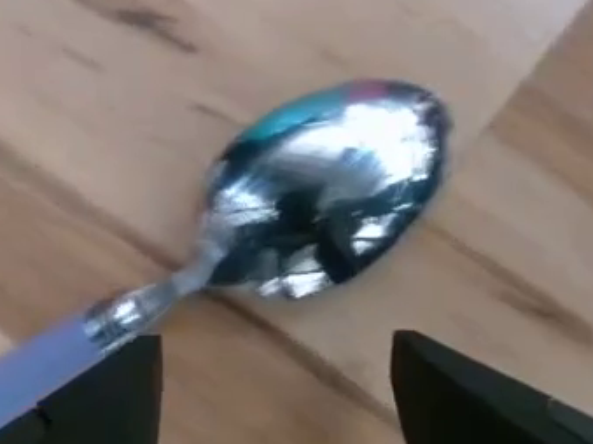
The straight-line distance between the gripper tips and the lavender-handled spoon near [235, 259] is 2 cm.
